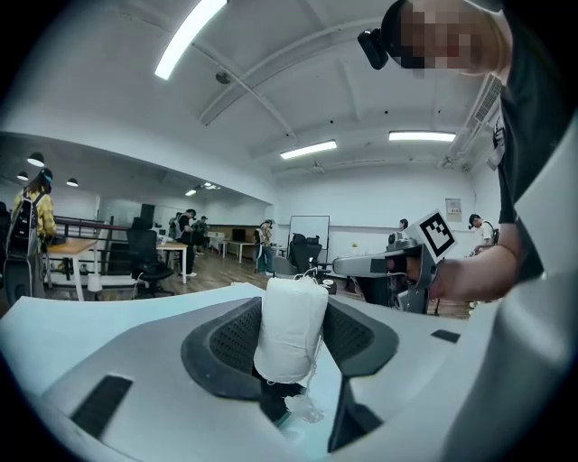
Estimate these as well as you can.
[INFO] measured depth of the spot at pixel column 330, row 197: 3.59 metres
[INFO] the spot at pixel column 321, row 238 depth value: 3.61 metres
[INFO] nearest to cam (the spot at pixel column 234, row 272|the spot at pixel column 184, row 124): the spot at pixel column 184, row 124
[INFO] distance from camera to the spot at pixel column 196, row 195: 5.44 metres
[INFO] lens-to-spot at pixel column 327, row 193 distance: 3.64 metres
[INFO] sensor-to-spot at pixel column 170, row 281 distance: 2.02 metres
